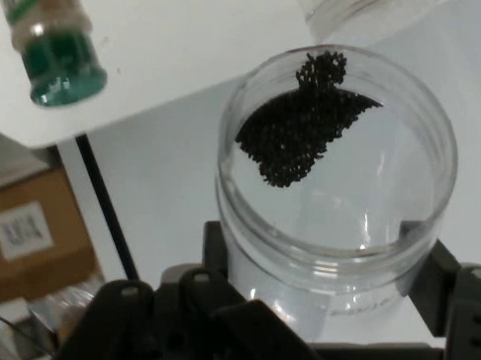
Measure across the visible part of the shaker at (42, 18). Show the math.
Real span ≈ 3.4 cm
Edge pixels: (10, 28), (81, 6)
Span in the image = √((81 - 10)² + (28 - 6)²) = 74 px
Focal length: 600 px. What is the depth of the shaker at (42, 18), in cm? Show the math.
Distance from the camera = focal length · real span / span in the image = 600 · 3.4 / 74 = 27.6 cm
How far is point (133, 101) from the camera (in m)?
0.699
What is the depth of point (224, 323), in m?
0.115
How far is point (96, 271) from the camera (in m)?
1.237
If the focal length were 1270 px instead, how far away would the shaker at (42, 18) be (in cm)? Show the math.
Distance from the camera = focal length · real span / span in the image = 1270 · 3.4 / 74 = 58.4 cm
